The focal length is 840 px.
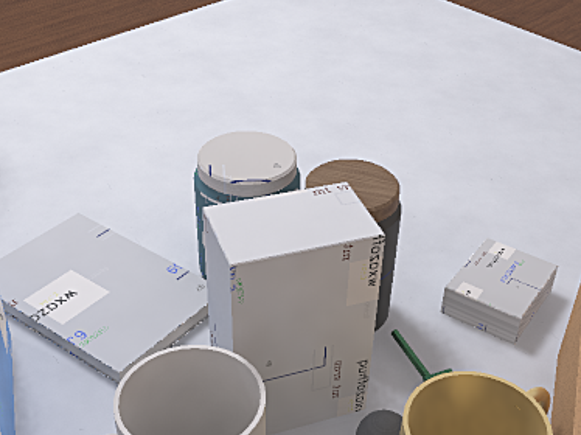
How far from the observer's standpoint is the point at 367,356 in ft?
1.92

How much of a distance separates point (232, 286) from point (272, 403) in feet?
0.38

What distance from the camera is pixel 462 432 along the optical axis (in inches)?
22.10

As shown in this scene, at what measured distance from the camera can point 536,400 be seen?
1.737 feet

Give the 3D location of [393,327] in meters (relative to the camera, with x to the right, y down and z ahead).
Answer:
(0.086, 0.091, 0.695)

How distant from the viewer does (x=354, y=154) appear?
3.005 feet

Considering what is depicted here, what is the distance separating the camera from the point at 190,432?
57.5 cm

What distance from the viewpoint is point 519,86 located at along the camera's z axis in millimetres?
1059

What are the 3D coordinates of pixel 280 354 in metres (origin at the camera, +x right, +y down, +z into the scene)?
(-0.007, 0.091, 0.554)

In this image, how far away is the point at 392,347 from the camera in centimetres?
67.5

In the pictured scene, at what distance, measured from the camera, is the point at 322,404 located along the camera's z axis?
59.9cm

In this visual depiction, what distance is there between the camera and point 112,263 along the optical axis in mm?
732

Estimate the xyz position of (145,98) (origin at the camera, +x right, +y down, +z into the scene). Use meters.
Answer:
(-0.169, -0.138, 1.005)
